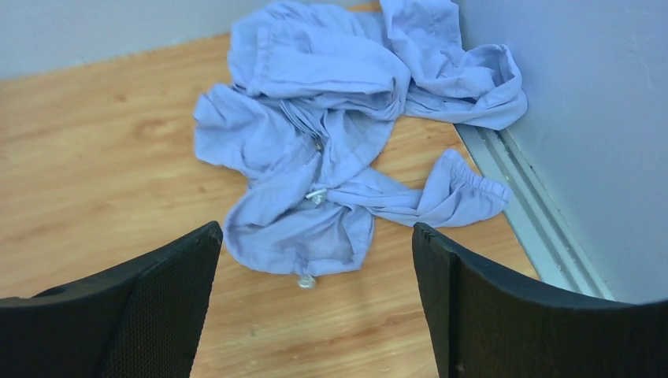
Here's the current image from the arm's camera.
Counting only the direction the gripper points, the lilac cloth seen at (337,70) is ahead of the jaw tips by 245 millimetres.
Seen from the wrist camera, the lilac cloth seen at (337,70) is offset from the fingertips by 12 millimetres right.
